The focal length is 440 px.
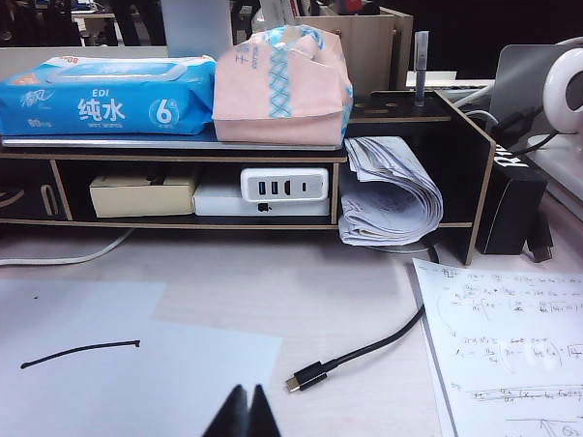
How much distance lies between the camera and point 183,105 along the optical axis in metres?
0.369

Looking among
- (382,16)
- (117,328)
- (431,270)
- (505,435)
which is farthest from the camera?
(382,16)

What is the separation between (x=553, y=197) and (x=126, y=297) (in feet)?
1.636

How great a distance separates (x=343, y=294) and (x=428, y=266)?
0.300ft

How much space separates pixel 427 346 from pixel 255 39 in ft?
0.990

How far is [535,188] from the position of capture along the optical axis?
392mm

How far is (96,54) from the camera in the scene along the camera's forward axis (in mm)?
566

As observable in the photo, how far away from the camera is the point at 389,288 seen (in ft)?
1.263

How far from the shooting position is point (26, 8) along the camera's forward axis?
1802 mm

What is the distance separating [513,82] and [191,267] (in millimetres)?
464

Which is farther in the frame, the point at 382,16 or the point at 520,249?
the point at 382,16

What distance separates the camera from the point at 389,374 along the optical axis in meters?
0.300

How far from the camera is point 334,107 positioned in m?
0.345

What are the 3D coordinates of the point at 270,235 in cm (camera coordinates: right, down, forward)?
(-2.3, 1.8, 46.9)

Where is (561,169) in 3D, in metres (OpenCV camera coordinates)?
(0.296, -0.054, 0.484)

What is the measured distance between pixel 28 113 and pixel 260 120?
19.6cm

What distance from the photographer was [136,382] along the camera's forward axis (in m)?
0.296

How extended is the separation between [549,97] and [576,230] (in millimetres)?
145

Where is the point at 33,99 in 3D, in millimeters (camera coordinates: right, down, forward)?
(-213, -99, 366)

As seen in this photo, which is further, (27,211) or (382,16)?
(382,16)

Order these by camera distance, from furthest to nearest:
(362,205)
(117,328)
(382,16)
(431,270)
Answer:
(382,16) > (431,270) > (362,205) > (117,328)

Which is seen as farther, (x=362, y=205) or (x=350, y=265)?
(x=350, y=265)

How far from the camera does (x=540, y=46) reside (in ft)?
1.790
